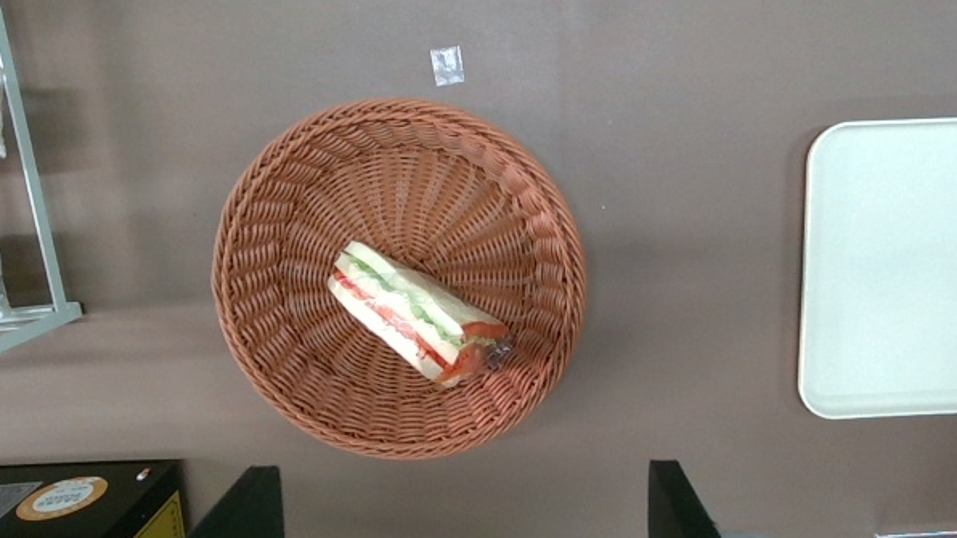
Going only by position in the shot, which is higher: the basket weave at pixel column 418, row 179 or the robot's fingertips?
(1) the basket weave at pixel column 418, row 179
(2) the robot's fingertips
(1) the basket weave at pixel column 418, row 179
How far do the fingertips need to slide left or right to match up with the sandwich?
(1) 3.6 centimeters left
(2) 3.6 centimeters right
(1) 3.6 centimeters left
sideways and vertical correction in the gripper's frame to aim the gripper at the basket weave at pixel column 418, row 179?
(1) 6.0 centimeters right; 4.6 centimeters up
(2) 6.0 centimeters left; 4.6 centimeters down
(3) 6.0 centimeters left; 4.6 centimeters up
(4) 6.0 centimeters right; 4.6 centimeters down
(3) 6.0 centimeters left; 4.6 centimeters up
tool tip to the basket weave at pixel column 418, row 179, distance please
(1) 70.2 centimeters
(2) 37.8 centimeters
(2) 37.8 centimeters
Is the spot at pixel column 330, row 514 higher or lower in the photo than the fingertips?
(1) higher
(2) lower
(2) lower
